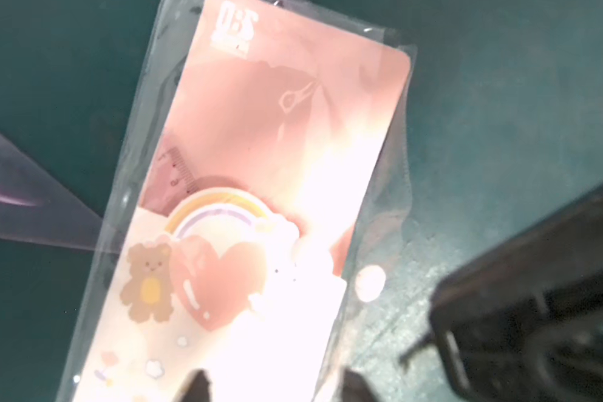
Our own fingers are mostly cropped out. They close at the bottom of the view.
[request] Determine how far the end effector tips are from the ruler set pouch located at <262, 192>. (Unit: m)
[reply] 0.065 metres
